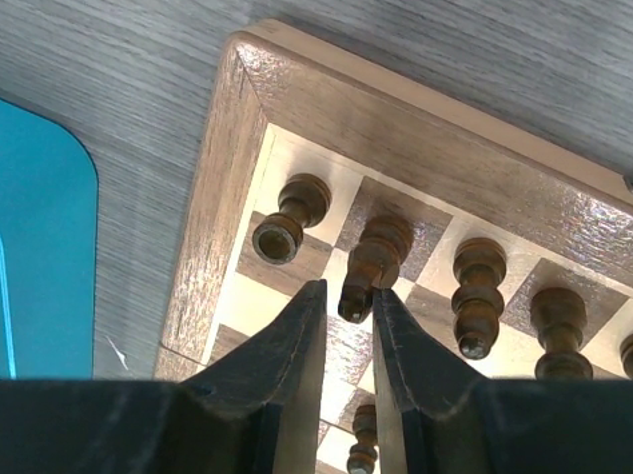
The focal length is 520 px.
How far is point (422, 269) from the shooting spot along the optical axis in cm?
17.4

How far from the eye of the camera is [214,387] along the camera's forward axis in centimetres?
7.6

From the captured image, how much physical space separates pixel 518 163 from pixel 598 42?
0.140 ft

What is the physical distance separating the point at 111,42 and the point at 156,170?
2.00 inches

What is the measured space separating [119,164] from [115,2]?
0.07 m

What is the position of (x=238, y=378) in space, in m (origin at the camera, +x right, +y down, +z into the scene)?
(-0.012, 0.022, 0.081)

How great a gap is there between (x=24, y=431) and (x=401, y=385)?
0.06 m

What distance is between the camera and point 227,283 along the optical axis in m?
0.20

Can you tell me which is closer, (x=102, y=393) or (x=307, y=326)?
(x=102, y=393)

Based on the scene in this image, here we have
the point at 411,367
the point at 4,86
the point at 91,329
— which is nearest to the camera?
the point at 411,367

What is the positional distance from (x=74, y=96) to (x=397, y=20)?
13.1cm

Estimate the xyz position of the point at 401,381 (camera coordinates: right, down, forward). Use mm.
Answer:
(13, 22, 80)

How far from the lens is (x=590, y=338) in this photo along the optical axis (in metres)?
0.17

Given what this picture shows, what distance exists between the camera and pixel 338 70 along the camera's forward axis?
152mm

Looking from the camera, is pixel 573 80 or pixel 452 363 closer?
pixel 452 363

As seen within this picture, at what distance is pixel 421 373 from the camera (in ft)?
0.27

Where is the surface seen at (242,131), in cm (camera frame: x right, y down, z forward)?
(-2.3, -3.3, 16.8)

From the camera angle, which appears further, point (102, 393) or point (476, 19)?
point (476, 19)

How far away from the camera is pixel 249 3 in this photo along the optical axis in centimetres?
17.0

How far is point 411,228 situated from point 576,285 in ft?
0.18

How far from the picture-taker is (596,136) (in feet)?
0.52

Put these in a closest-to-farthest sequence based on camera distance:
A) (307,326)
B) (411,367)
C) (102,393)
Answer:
(102,393) < (411,367) < (307,326)

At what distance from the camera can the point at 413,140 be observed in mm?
152
